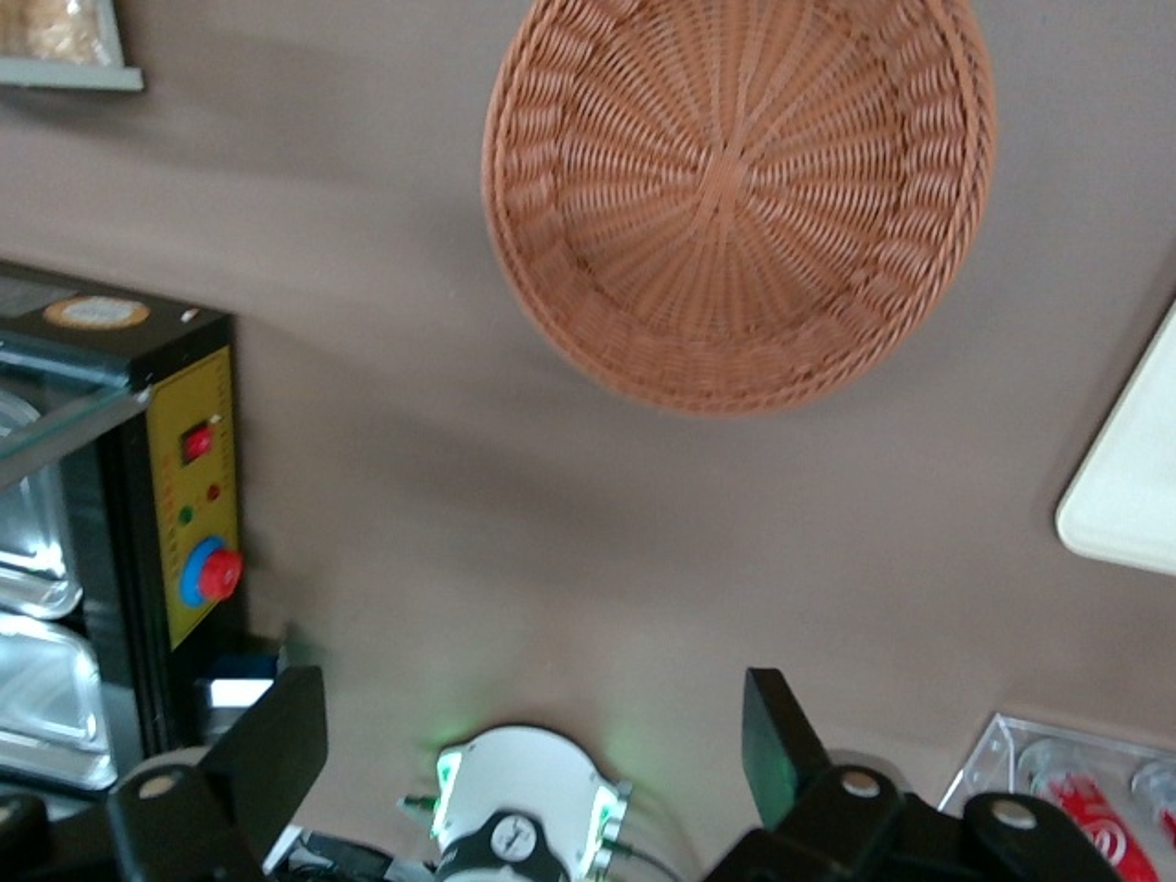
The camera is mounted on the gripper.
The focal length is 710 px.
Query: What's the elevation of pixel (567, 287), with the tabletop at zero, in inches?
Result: 0.9 in.
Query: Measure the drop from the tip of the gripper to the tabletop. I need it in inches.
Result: 14.9 in.
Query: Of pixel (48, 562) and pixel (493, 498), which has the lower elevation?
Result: Pixel (493, 498).
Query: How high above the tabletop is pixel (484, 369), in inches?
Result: 0.0 in.
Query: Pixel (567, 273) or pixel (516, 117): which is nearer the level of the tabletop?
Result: Pixel (567, 273).
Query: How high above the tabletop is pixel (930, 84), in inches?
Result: 1.2 in.
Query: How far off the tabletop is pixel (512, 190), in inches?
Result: 1.6 in.
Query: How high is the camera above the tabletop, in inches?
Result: 19.7 in.
